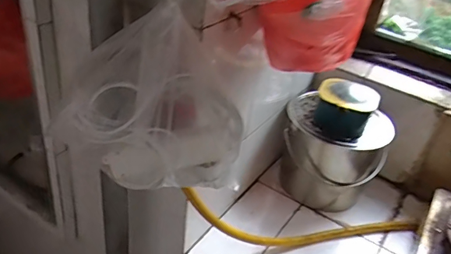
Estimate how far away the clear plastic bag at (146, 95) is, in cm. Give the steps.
Edge pixels: (50, 125), (243, 125)
True size ≈ 26.8 cm
Size in the image = 243 - 50 = 193 px
Focal length ≈ 420 px
Distance = focal length · true size / size in the image = 420 · 26.8 / 193 = 58.3 cm
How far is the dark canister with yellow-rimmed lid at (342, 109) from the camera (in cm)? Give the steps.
Edge pixels: (315, 109), (377, 109)
True size ≈ 14.1 cm
Size in the image = 377 - 315 = 62 px
Distance = focal length · true size / size in the image = 420 · 14.1 / 62 = 95.5 cm
